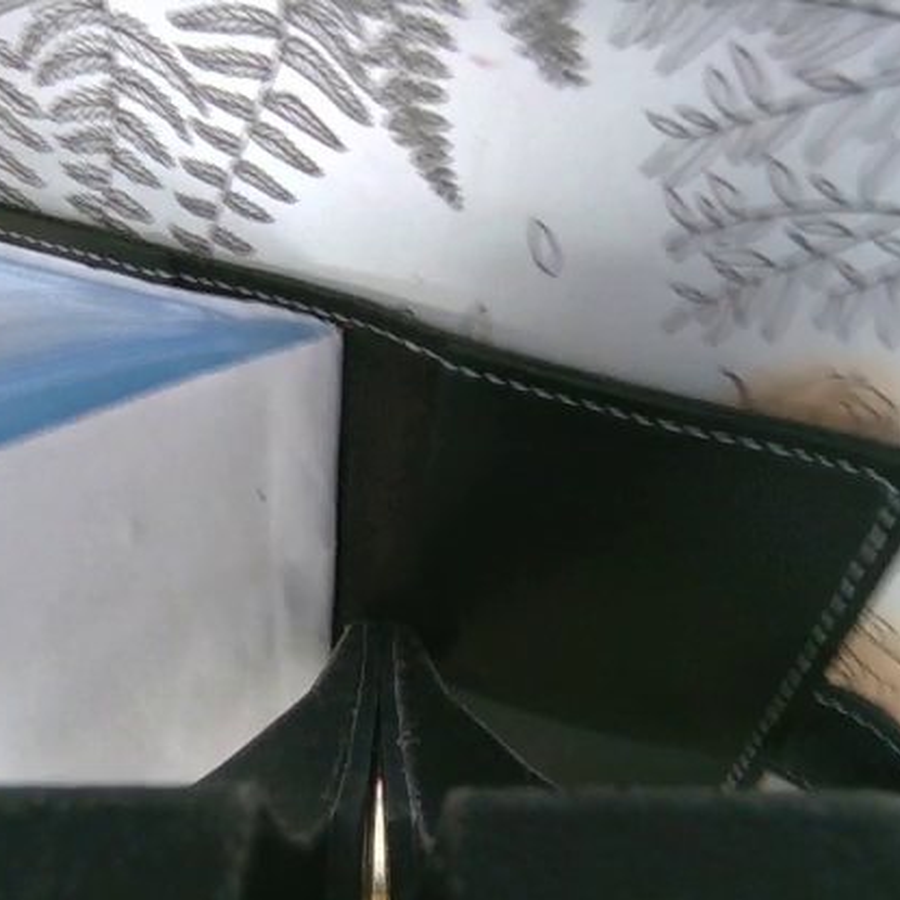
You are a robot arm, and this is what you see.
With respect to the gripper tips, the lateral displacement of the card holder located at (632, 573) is 3 centimeters right.
